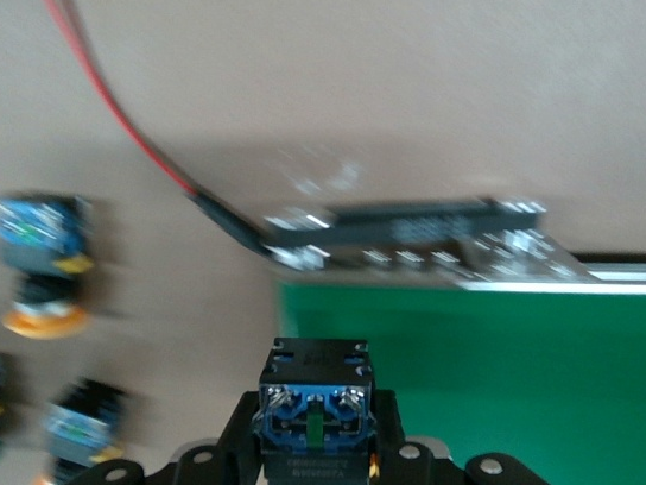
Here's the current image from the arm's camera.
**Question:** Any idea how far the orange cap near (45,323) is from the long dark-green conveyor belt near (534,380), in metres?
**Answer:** 0.263 metres

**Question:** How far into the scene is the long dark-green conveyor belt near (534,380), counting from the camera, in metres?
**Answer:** 0.195 metres

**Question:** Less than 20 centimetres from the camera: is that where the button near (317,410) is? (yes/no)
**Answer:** yes

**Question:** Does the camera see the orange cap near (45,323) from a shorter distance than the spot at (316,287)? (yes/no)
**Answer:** no

